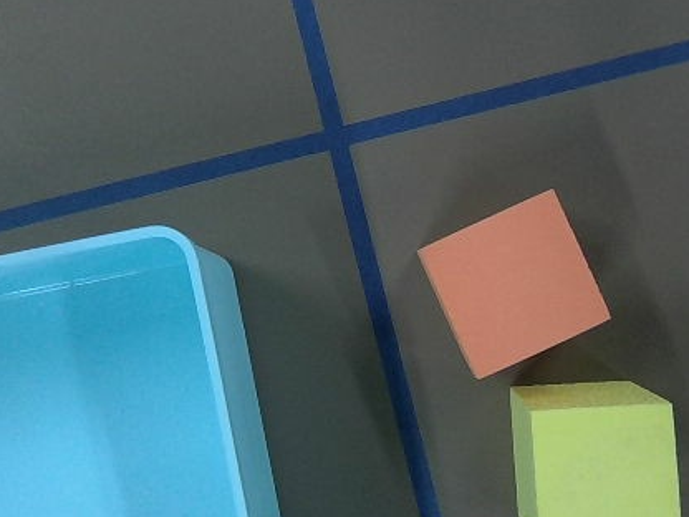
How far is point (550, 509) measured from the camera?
32.6 centimetres

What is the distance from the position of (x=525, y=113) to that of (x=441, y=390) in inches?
5.72

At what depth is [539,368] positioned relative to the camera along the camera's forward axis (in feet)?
1.25

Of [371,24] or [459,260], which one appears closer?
[459,260]

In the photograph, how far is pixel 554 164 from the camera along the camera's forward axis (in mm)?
379

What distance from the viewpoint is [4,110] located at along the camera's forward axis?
39.7 centimetres

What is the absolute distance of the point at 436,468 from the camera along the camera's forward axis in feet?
1.26

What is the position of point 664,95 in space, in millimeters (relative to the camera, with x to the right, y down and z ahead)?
(160, -82, 375)

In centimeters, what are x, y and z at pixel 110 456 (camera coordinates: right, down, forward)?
(-11.7, 9.9, 39.4)

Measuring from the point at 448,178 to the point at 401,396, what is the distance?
11.2 cm

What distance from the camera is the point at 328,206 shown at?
0.39m

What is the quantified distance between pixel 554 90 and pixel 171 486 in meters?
0.28

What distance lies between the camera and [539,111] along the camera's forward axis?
0.38m

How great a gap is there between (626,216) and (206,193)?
211 millimetres

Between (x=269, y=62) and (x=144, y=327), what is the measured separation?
5.78 inches

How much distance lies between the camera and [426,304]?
0.39 m

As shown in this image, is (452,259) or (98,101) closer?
(452,259)

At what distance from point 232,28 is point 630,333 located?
25.1cm

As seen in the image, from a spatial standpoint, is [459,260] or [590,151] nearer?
[459,260]

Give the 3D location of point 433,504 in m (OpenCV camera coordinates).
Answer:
(0.045, 0.123, 0.386)

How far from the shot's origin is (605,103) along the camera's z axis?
0.38 m
